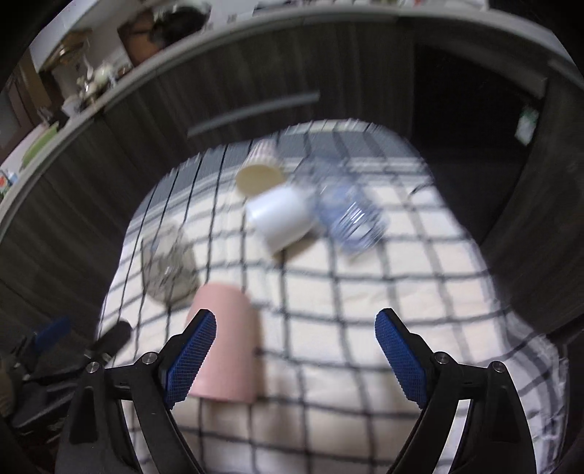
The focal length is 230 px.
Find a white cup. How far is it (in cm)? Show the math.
Location: (280, 214)
Opposite edges: (266, 191), (295, 241)
Size in pixels = √((295 − 266)² + (241 − 191)²) = 58 px
Actual size ≈ 6.4 cm
Distance = focal length × actual size ÷ size in pixels = 230 × 6.4 ÷ 58 = 25.4 cm
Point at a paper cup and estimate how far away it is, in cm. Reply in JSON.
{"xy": [260, 173], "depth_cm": 29.4}
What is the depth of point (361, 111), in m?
0.794
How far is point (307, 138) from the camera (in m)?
0.415
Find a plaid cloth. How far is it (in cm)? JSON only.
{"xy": [331, 408], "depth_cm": 16.3}
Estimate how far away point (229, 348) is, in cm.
16.9
